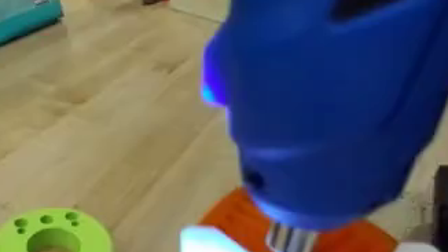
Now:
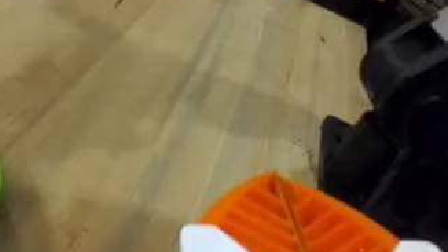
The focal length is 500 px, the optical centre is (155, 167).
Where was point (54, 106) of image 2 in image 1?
[158, 182]
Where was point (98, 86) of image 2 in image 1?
[197, 159]
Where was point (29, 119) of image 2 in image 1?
[136, 195]
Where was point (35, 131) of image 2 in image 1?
[141, 205]
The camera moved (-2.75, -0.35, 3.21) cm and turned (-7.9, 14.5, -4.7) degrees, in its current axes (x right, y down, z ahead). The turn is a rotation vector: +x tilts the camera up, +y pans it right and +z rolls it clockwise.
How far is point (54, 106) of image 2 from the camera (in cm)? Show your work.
In image 1: (158, 182)
Lens distortion: small
Corrected for the turn = (158, 182) rotated by (7.9, -14.5, 4.7) degrees = (30, 107)
Parallax in x = 30 − 54 = -24 px
Pixels from centre = 30 − 155 = -125 px
Depth = (focal length × move right − pixels from centre × move ahead) / parallax = (500 × (-2.75) − (-125) × 3.21) / (-24) = (-1375 − (-401.25)) / (-24) = -973.75 / (-24) = 40.6 cm
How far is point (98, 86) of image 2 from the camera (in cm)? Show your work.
In image 1: (197, 159)
Lens distortion: small
Corrected for the turn = (197, 159) rotated by (7.9, -14.5, 4.7) degrees = (73, 87)
Parallax in x = 73 − 98 = -25 px
Pixels from centre = 73 − 155 = -82 px
Depth = (focal length × move right − pixels from centre × move ahead) / parallax = (500 × (-2.75) − (-82) × 3.21) / (-25) = (-1375 − (-263.22)) / (-25) = -1111.78 / (-25) = 44.5 cm
